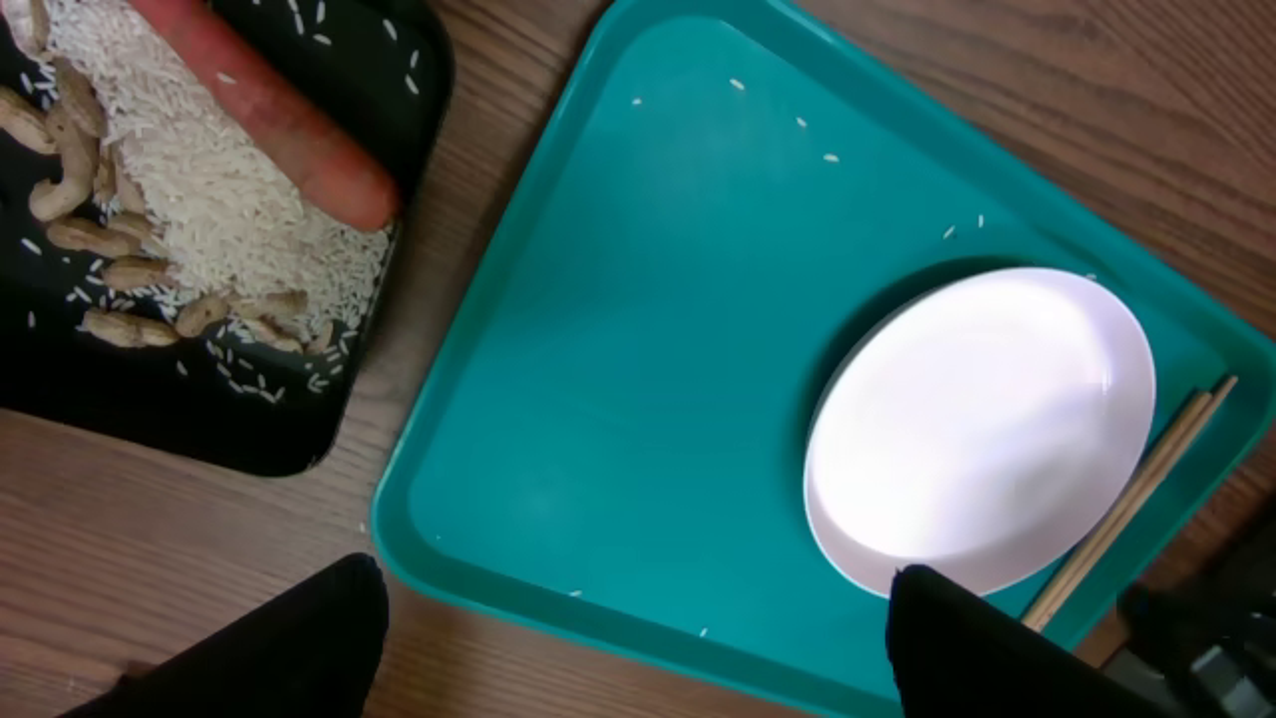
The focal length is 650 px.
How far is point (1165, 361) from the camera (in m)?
0.345
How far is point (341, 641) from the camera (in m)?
0.082
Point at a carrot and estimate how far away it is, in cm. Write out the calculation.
Pixel: (280, 120)
Endpoints: (244, 126), (288, 82)
Size in pixels = √((288 - 244)² + (126 - 82)²) = 62 px
Physical size ≈ 2.1 cm
Depth = focal length × physical size / size in pixels = 650 × 2.1 / 62 = 22.0 cm
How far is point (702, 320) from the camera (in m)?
0.297
